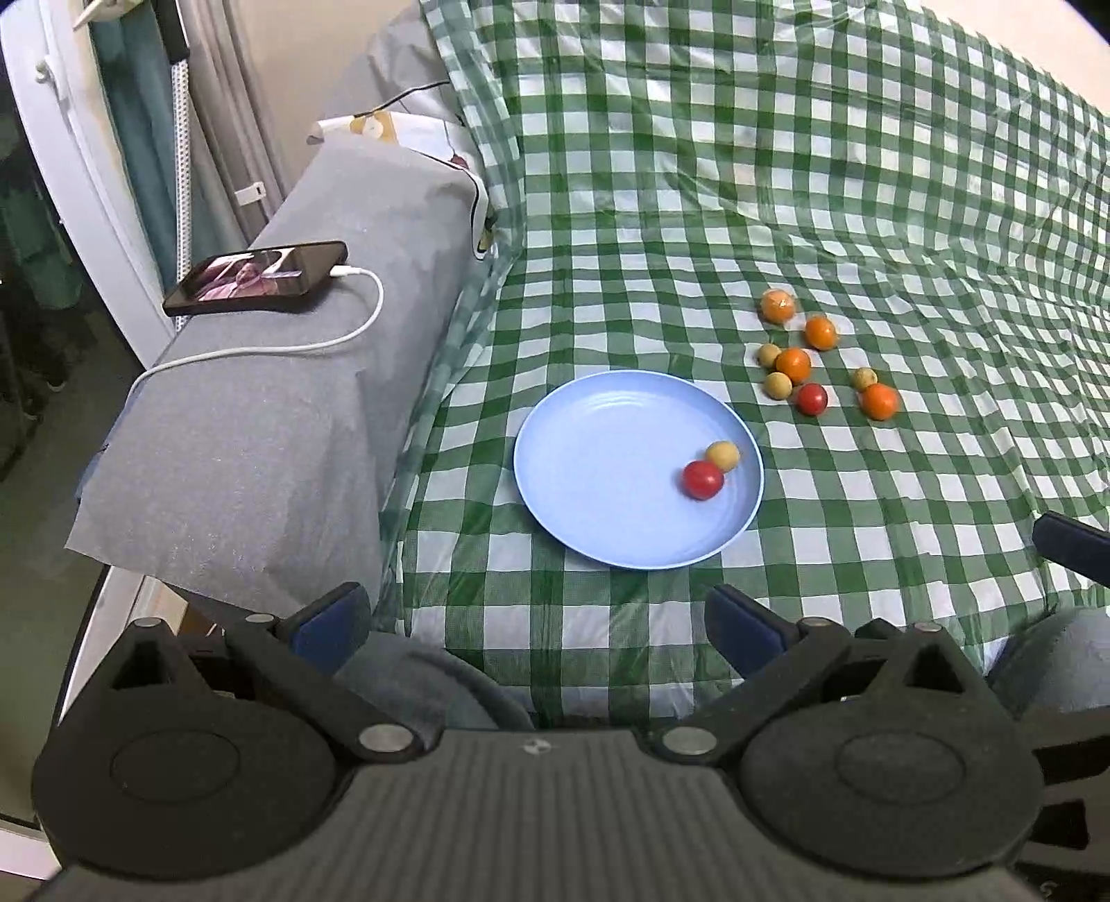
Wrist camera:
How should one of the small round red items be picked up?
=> Gently, with a light squeeze.
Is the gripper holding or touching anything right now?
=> No, its jaws are open and there is nothing between them.
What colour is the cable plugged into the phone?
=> White.
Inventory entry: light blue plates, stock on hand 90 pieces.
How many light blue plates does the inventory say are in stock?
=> The inventory lists 90 pieces in stock.
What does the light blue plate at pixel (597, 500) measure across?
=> 19.8 centimeters
